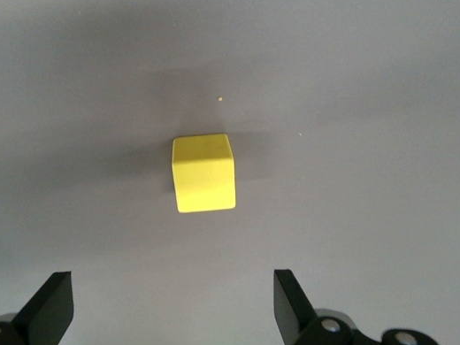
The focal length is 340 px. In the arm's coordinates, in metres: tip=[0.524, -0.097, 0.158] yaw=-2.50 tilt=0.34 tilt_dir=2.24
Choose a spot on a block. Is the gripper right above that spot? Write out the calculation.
Block: at (204, 172)
Spot straight below the gripper: (179, 153)
Gap right in the picture ≈ 0.020 m
Gap up in the picture ≈ -0.012 m
Picture right, in the arm's axes = (cos(yaw), sin(yaw)) = (cos(-2.50), sin(-2.50)) = (-0.801, -0.598)
Picture up, in the arm's axes = (-sin(yaw), cos(yaw)) = (0.598, -0.801)
Move = gap right * picture right + gap up * picture up = 0.020 * (-0.801, -0.598) + (-0.012) * (0.598, -0.801) = (-0.023, -0.002) m
Target = tip + move = (0.524, -0.097) + (-0.023, -0.002) = (0.501, -0.099) m
Distance to move = sqrt((-0.023)^2 + (-0.002)^2) = 0.023 m
Lined up (within 0.02 m)? 0.023 >= 0.02, so no
